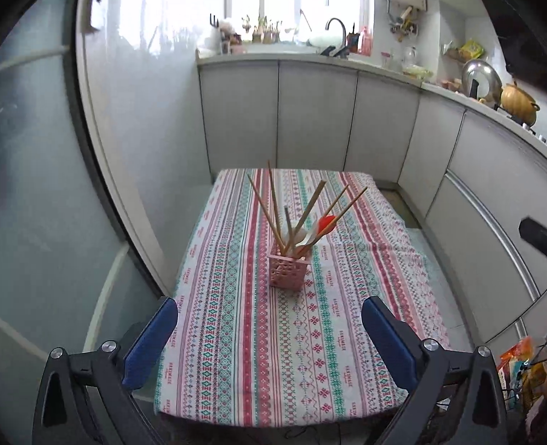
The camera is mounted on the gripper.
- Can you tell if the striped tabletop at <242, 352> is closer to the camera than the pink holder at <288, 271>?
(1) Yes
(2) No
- 1
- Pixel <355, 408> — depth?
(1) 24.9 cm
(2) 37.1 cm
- 1
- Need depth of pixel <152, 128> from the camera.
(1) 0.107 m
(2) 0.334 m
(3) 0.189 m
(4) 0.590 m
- 4
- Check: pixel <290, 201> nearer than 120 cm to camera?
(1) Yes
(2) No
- 1
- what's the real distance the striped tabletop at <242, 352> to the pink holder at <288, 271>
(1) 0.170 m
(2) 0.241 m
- 1
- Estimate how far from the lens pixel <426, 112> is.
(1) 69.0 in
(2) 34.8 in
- 2
